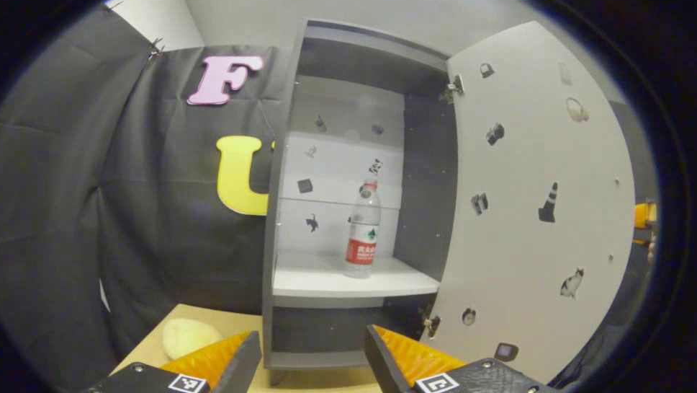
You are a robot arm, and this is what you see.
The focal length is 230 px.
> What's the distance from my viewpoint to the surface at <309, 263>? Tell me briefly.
Approximately 52.0 centimetres.
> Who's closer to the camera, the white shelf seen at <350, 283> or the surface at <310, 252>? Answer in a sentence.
The white shelf seen at <350, 283> is closer.
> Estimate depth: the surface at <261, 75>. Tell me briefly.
About 88.4 centimetres from the camera.
